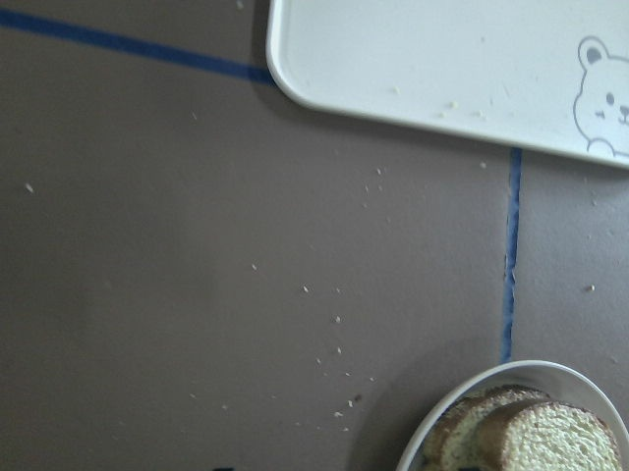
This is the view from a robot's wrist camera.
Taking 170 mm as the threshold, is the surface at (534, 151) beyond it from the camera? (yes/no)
Yes
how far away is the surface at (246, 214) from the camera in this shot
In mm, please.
About 246 mm
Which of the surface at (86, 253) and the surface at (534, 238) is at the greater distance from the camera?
The surface at (534, 238)
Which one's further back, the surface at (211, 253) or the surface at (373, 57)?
The surface at (373, 57)
